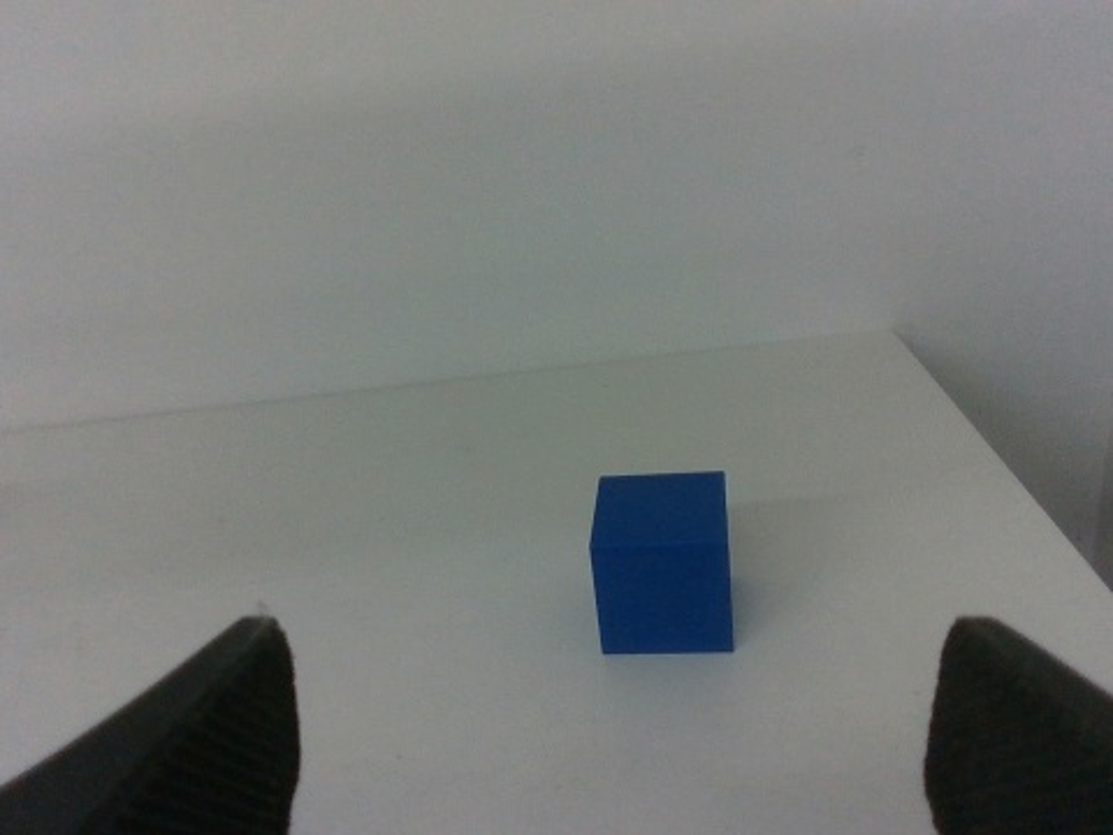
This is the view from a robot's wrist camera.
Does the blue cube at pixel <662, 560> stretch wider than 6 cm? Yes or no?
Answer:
no
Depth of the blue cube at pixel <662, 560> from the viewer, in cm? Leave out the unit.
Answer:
36.9
